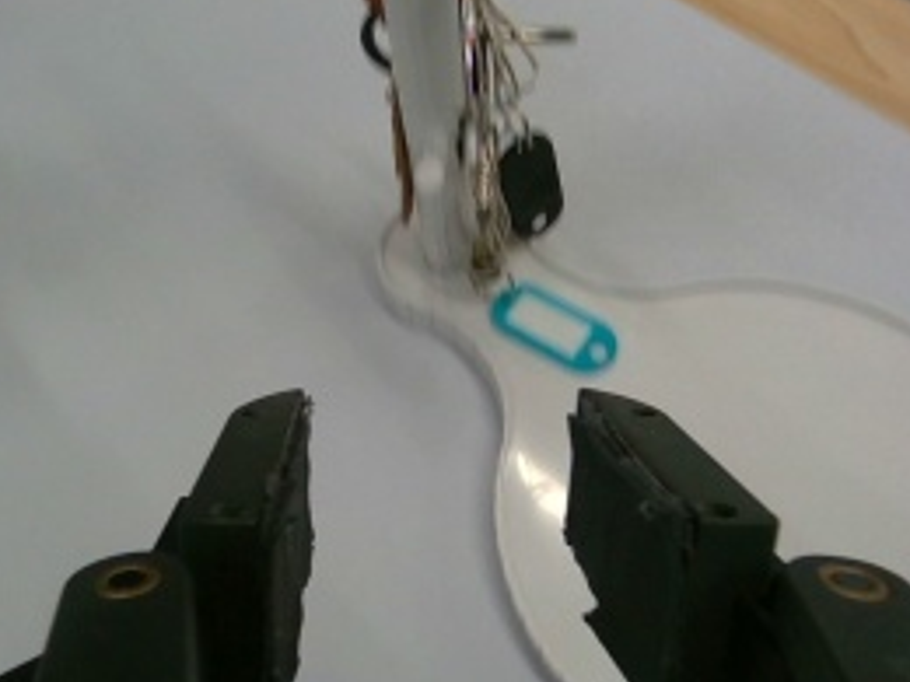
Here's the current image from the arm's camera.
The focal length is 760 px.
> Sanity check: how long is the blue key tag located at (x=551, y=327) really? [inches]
Around 1.9 in.
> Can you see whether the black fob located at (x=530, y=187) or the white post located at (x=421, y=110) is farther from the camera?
The black fob.
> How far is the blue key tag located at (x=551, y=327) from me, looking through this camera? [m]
Around 0.276 m.
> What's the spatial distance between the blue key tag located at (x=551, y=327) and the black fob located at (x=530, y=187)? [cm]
Around 5.2 cm.
